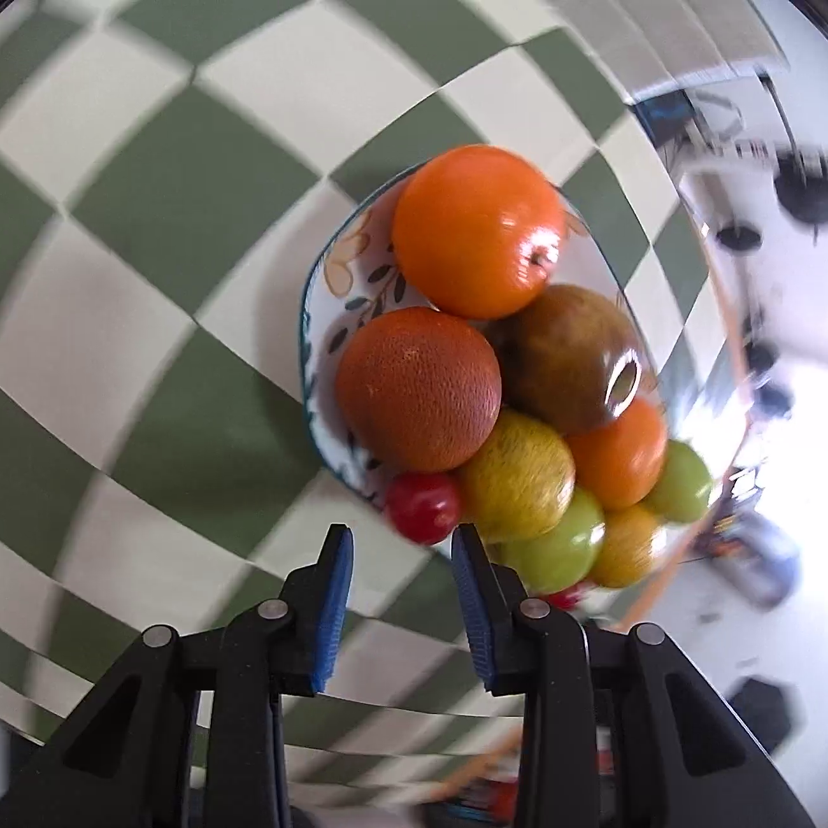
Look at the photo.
Q1. If a sensor reports each object's distance from the lens in meters, which reading would be higher, the reddish-brown fruit at [419, 386] or the yellow fruit at [635, 539]?
A1. The yellow fruit.

Q2. Were the photo reflected across its horizontal midline, where would the yellow fruit at [635, 539] end up, right or left?
A2. Right.

Q3. A lid slides in horizontally and hides the reddish-brown fruit at [419, 386] only after hiding the yellow fruit at [635, 539]. From which side of the image does it enter: right or left?
A3. Right.

Q4. Would a student be correct in claiming the camera is closer to the reddish-brown fruit at [419, 386] than to the yellow fruit at [635, 539]?
A4. Yes.

